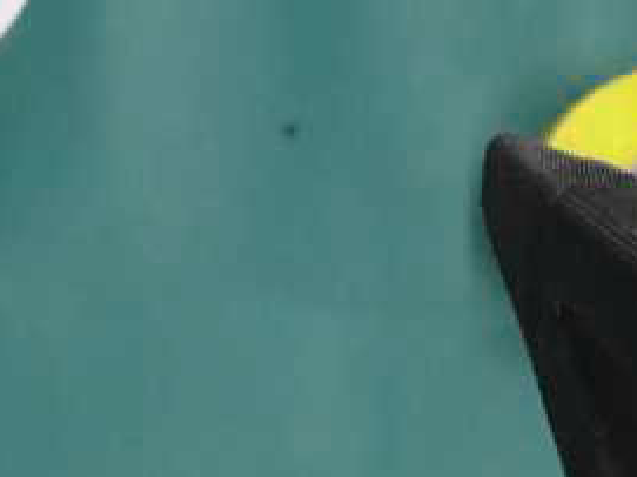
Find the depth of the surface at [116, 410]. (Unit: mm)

About 385 millimetres.

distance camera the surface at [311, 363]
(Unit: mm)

Maybe 388 millimetres.

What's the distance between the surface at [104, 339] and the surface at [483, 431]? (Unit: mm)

Estimated: 99 millimetres.

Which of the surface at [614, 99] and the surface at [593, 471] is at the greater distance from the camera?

I think the surface at [614, 99].

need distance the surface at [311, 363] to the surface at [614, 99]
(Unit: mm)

~101 millimetres

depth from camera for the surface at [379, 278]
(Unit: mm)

Depth: 390 millimetres.

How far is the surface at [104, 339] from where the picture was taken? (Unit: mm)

Depth: 385 millimetres.

